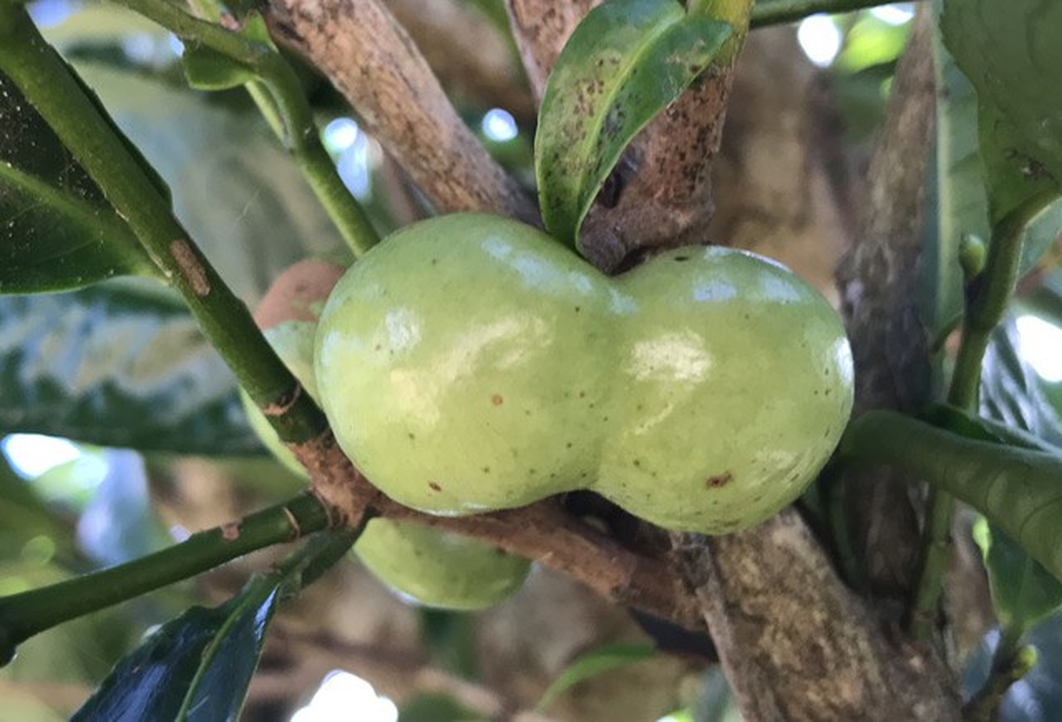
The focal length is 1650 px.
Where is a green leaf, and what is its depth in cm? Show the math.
Position in the image: (951, 196)
Edges: (941, 43), (945, 332)
Size in the image = √((945 − 941)² + (332 − 43)²) = 289 px
Actual size ≈ 1.9 cm
Depth = focal length × actual size / size in the image = 1650 × 1.9 / 289 = 10.8 cm
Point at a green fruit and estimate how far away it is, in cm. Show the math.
Position in the image: (579, 374)
Edges: (316, 354), (848, 404)
Size in the image = √((848 − 316)² + (404 − 354)²) = 534 px
Actual size ≈ 2.5 cm
Depth = focal length × actual size / size in the image = 1650 × 2.5 / 534 = 7.7 cm
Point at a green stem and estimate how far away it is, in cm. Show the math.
Position in the image: (964, 394)
Edges: (915, 636), (1027, 201)
Size in the image = √((1027 − 915)² + (636 − 201)²) = 449 px
Actual size ≈ 2.5 cm
Depth = focal length × actual size / size in the image = 1650 × 2.5 / 449 = 9.2 cm
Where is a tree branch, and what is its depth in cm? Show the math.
Position in the image: (888, 317)
Edges: (873, 591), (923, 14)
Size in the image = √((923 − 873)² + (591 − 14)²) = 579 px
Actual size ≈ 3.8 cm
Depth = focal length × actual size / size in the image = 1650 × 3.8 / 579 = 10.8 cm
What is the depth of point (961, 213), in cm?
10.7
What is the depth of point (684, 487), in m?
0.080
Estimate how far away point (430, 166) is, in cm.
9.4
